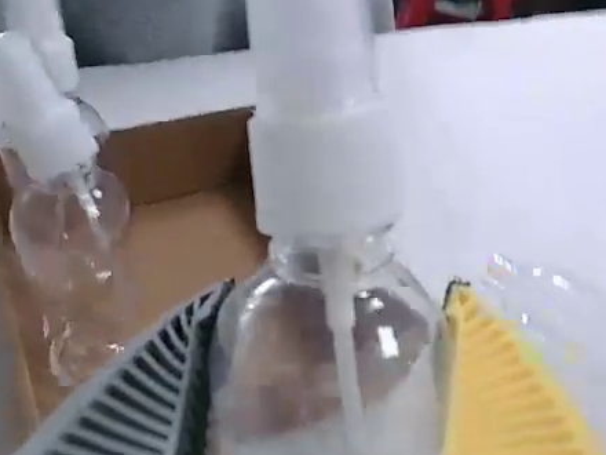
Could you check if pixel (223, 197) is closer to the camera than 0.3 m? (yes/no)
no
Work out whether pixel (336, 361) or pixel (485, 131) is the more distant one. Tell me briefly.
Comparing pixel (485, 131) and pixel (336, 361), the more distant object is pixel (485, 131).
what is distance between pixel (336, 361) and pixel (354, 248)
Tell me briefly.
From pixel (336, 361) to pixel (354, 248) it is 0.02 m.
